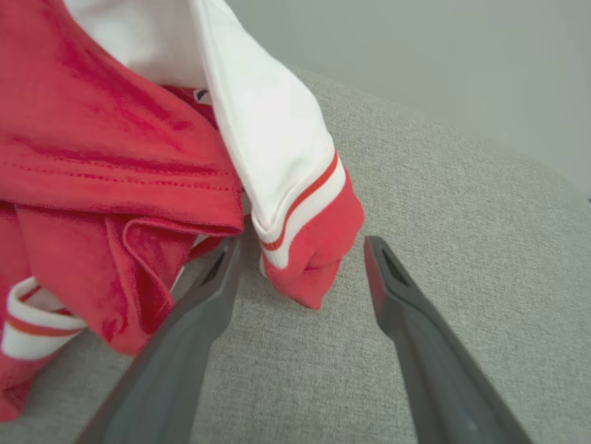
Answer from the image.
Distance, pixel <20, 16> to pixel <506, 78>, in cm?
65

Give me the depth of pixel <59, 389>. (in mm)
108

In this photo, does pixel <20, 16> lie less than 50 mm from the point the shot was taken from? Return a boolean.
False

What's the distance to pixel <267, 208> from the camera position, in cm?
9

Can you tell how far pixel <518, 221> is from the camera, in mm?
248

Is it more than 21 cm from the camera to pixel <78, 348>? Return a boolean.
False

